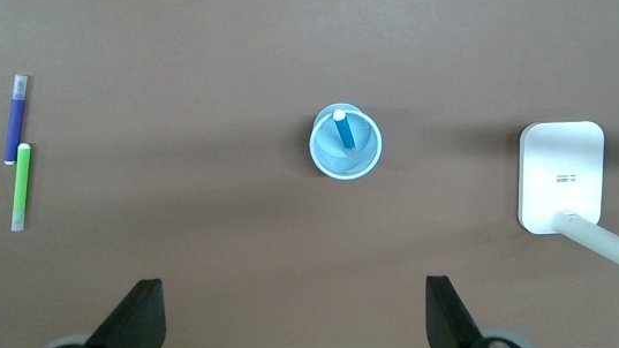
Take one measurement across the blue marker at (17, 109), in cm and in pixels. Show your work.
True size ≈ 13.0 cm
Edge pixels: (10, 164), (22, 75)
Size in pixels = sqrt((22 - 10)^2 + (164 - 75)^2) = 90 px
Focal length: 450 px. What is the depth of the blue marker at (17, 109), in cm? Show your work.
Distance from the camera = focal length * true size / size in pixels = 450 * 13.0 / 90 = 65.0 cm
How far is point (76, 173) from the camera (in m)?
0.66
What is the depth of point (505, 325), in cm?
69.6
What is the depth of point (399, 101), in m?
0.65
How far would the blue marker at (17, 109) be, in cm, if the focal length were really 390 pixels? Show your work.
Distance from the camera = focal length * true size / size in pixels = 390 * 13.0 / 90 = 56.3 cm
